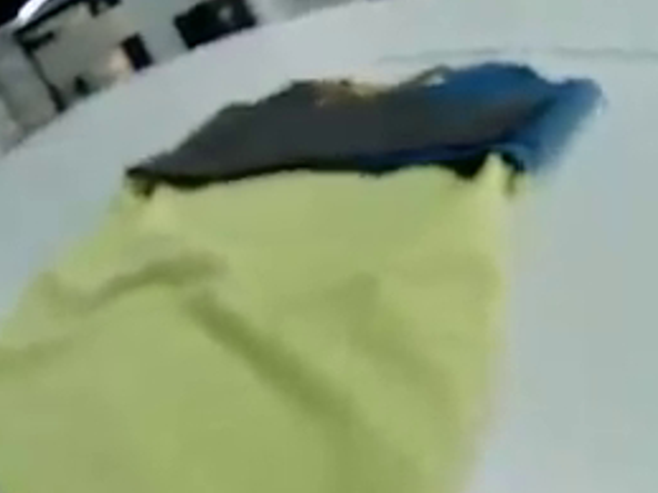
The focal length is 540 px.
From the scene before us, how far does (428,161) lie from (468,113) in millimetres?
72

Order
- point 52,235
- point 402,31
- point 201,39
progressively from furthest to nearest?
point 201,39, point 402,31, point 52,235

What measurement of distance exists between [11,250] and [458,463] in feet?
1.768

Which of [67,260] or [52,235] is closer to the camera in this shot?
[67,260]

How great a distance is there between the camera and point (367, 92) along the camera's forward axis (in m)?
0.439

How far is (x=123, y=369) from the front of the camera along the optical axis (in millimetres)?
231

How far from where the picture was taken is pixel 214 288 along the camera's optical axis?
244 mm

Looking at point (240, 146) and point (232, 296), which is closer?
point (232, 296)

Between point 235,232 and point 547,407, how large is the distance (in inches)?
7.75

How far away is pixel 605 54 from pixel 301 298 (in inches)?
15.12

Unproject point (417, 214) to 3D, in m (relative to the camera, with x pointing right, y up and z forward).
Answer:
(0.041, 0.016, 0.246)

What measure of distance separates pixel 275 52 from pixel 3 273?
591 millimetres

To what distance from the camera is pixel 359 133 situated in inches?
14.17

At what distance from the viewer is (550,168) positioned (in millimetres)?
263

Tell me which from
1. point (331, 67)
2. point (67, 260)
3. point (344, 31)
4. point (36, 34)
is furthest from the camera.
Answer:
point (36, 34)

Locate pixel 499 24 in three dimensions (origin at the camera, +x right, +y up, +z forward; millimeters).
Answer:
(203, 286, 594)

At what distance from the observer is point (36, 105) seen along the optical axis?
17.483 ft

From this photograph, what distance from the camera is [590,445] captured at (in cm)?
12.8

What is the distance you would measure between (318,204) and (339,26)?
721 mm

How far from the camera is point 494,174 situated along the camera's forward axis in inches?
9.79

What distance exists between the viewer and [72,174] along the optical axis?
686 mm

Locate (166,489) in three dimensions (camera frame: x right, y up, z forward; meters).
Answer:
(-0.056, -0.081, 0.162)

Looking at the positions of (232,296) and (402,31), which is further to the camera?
(402,31)
